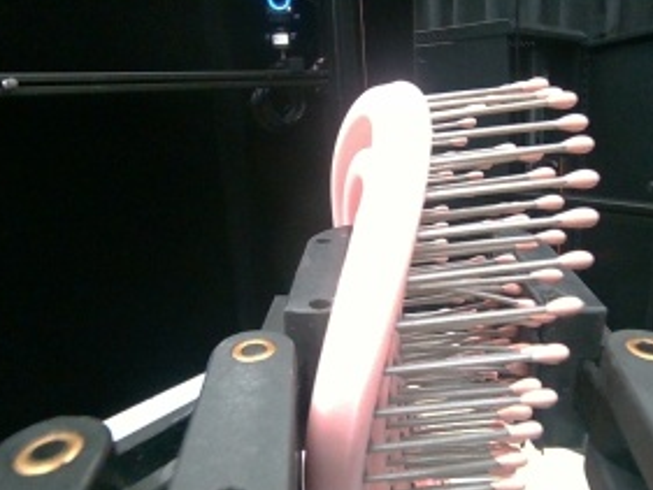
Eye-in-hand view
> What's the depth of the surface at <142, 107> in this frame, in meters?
~1.162 meters.
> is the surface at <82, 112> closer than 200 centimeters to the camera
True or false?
True.
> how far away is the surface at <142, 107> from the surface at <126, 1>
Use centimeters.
~21.9 centimeters.
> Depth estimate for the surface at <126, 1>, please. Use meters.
~1.096 meters.
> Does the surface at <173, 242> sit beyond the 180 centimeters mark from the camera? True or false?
False.
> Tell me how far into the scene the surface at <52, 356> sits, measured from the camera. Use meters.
~1.146 meters.
